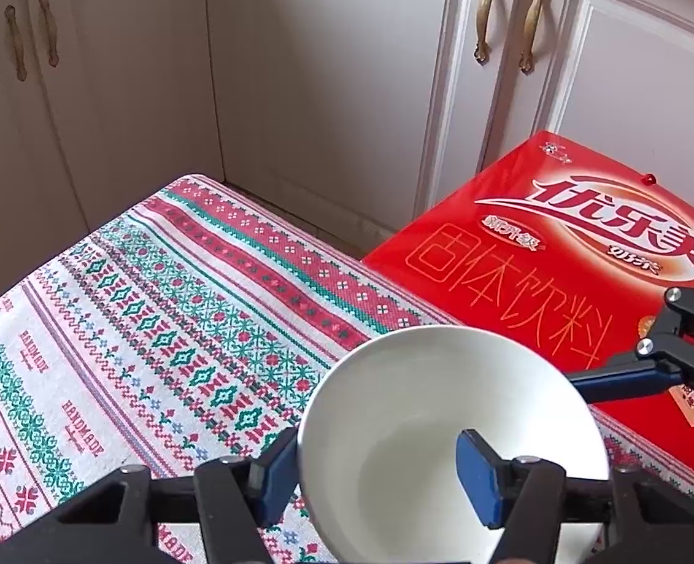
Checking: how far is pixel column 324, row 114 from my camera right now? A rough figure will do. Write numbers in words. Eighty centimetres
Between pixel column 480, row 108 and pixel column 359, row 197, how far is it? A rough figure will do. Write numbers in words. Thirty-two centimetres
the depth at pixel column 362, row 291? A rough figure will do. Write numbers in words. Twenty-six centimetres
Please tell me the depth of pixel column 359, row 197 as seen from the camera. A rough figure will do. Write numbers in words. Eighty-six centimetres
